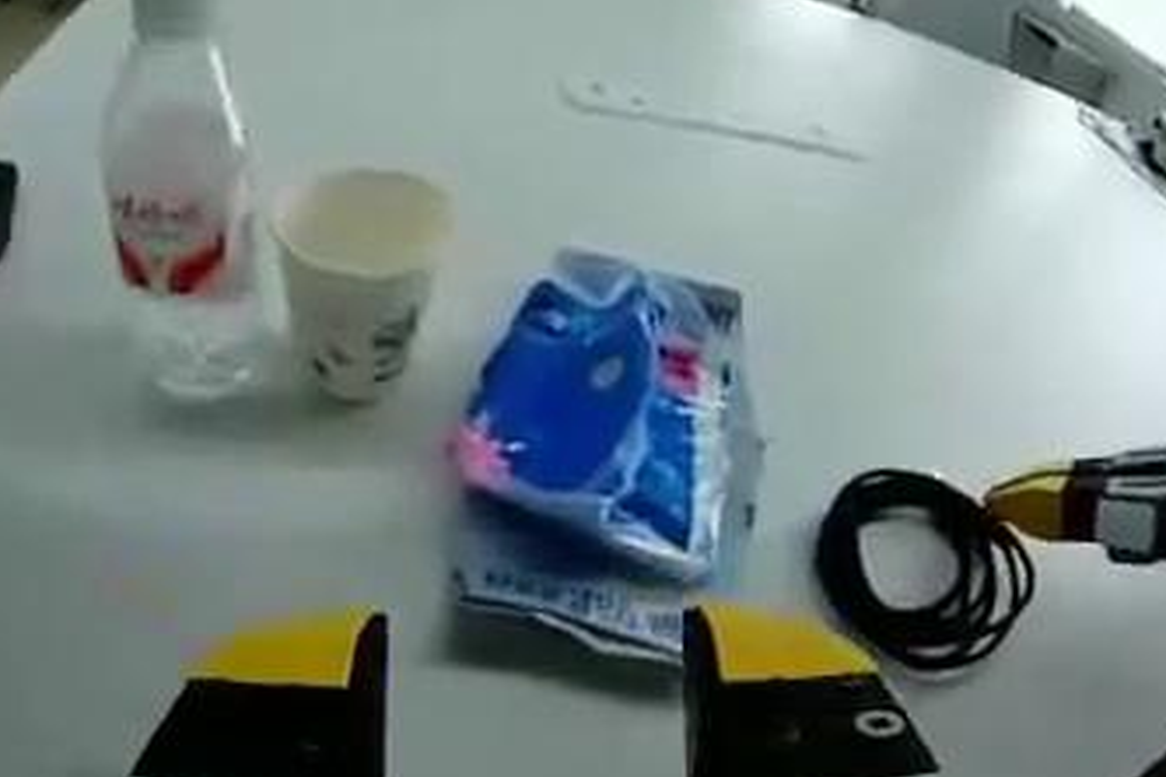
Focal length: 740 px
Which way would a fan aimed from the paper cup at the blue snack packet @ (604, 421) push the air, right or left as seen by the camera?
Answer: Right
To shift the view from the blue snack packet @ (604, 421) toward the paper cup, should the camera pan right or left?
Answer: Left
